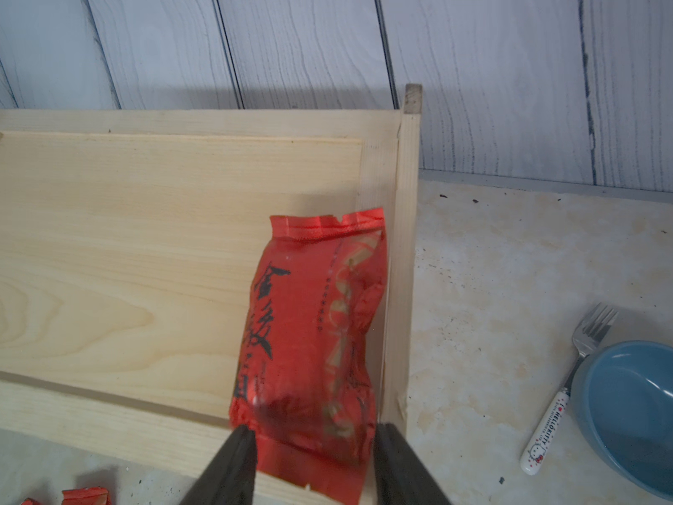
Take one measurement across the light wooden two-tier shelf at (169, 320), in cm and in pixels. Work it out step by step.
Real size ≈ 19.6 cm
Opposite edges: (169, 110), (169, 469)
Size in pixels = 469 - 110 = 359 px
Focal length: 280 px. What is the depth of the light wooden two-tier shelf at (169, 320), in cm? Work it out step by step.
Depth = focal length · real size / size in pixels = 280 · 19.6 / 359 = 15.3 cm
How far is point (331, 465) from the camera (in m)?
0.088
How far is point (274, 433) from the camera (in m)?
0.092
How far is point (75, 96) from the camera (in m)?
0.434
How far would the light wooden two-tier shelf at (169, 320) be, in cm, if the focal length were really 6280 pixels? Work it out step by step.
Depth = focal length · real size / size in pixels = 6280 · 19.6 / 359 = 342.9 cm
